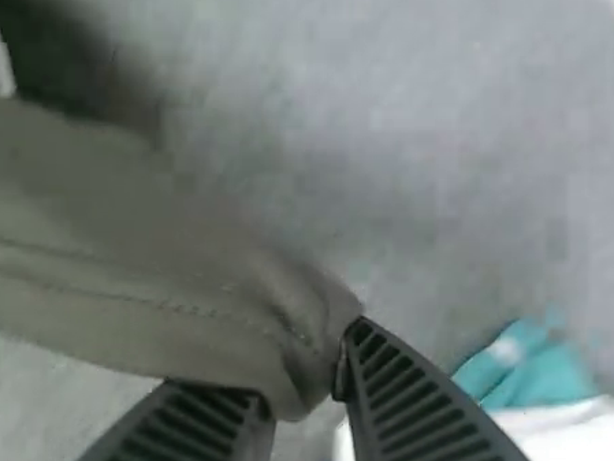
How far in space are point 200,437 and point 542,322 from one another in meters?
0.310

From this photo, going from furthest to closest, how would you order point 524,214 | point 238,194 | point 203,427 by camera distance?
1. point 524,214
2. point 238,194
3. point 203,427

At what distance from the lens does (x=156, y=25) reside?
312 millimetres

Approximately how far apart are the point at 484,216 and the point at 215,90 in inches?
6.61

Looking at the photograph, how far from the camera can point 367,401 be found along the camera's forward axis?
4.09 inches

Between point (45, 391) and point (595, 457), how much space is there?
0.864 ft

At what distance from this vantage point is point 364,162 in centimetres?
33.8

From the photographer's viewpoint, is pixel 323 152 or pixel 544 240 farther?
pixel 544 240

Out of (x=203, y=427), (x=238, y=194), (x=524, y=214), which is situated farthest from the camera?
(x=524, y=214)

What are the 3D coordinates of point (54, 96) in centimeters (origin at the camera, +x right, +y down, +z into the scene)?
(-11.7, -6.3, 30.0)

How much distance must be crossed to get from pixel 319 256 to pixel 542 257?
14.1cm

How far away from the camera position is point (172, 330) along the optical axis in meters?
0.112

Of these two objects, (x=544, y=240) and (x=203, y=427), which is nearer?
(x=203, y=427)

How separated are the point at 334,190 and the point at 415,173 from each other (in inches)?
1.94

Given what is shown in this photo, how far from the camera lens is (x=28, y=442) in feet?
0.952

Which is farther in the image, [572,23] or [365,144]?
[572,23]

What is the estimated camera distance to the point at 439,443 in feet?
0.301

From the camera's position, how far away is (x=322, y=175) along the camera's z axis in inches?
13.06

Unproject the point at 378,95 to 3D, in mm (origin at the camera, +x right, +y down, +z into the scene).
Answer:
(40, -76, 341)

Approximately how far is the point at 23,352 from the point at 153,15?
0.558 feet

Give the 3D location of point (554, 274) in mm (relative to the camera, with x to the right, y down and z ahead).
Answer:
(151, 27, 367)

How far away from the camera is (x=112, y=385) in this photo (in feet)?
0.986

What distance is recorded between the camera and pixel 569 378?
33.0cm
